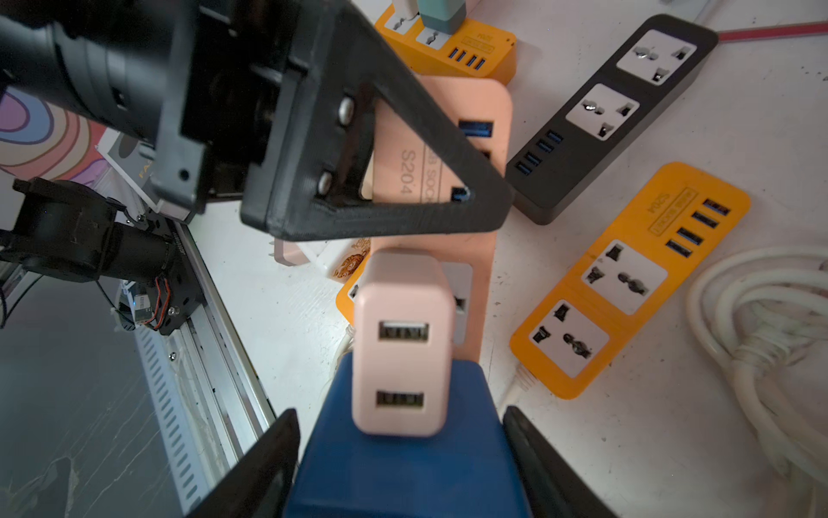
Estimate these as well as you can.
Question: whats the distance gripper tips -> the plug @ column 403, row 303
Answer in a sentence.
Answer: I estimate 4.6cm.

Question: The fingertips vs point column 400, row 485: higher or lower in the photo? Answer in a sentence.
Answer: The fingertips are higher in the photo.

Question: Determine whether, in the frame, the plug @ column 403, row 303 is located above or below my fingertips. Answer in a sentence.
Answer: In the frame, the plug @ column 403, row 303 is above the fingertips.

